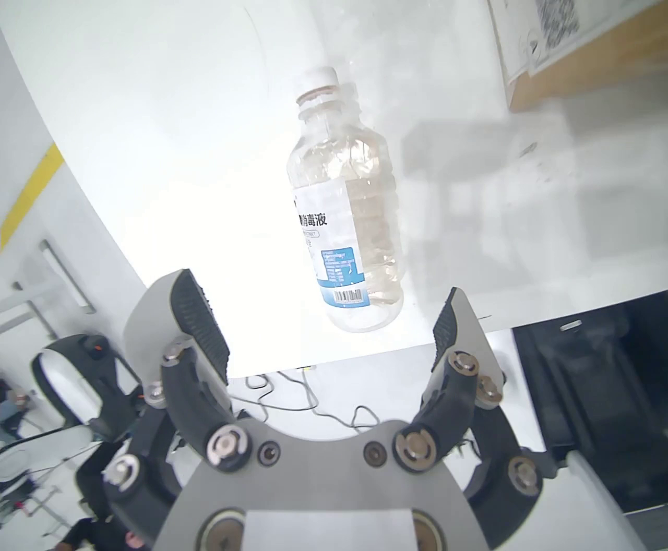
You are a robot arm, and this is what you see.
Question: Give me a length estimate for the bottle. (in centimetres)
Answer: 17.8

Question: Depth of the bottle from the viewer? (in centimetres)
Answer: 15.6

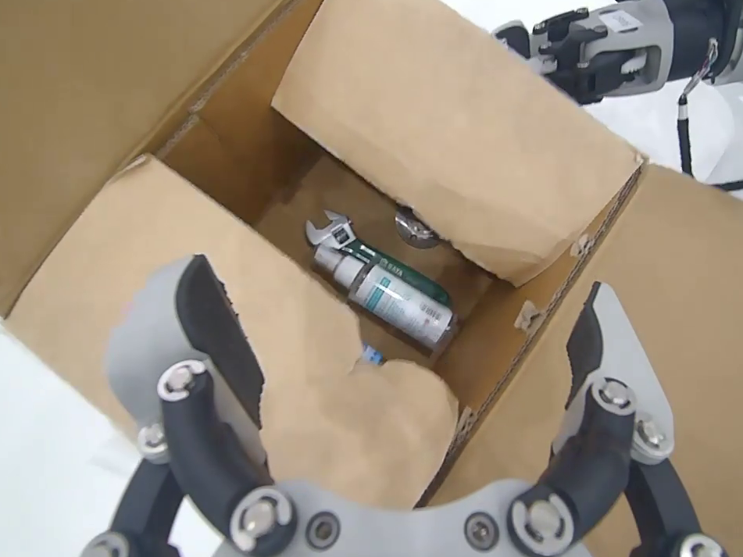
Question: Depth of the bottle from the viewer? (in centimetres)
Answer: 31.4

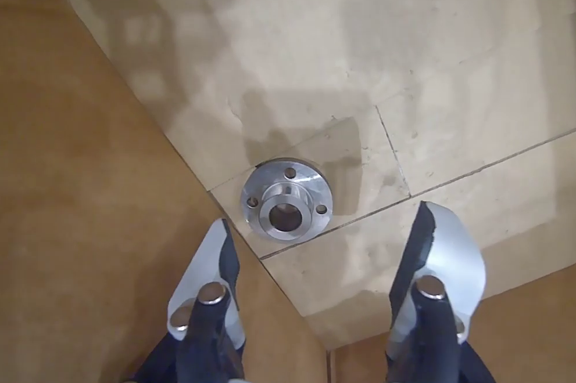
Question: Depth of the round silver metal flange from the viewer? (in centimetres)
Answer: 15.8

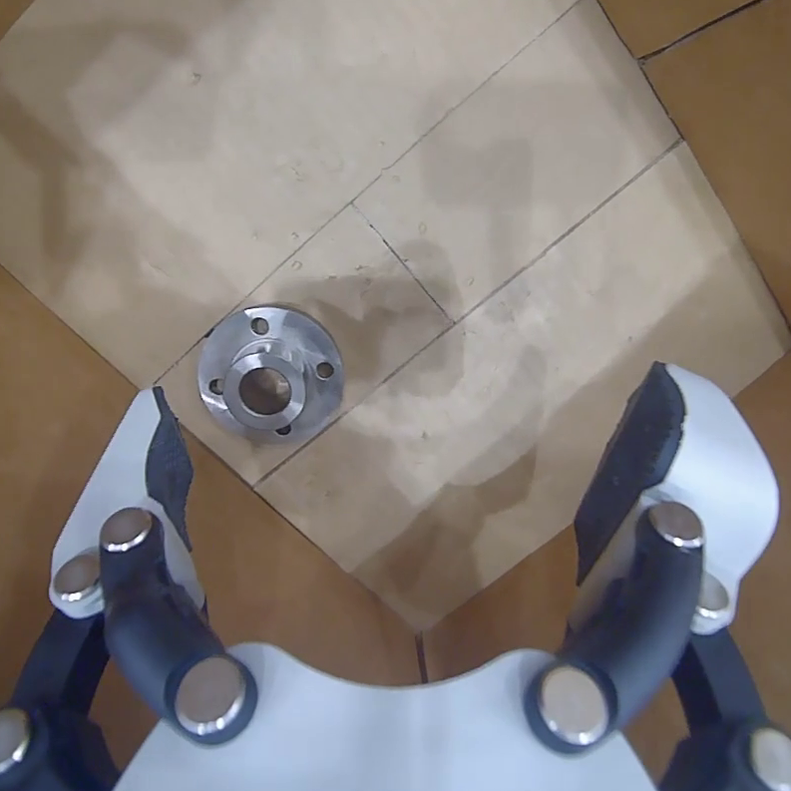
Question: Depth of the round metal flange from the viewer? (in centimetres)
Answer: 19.1

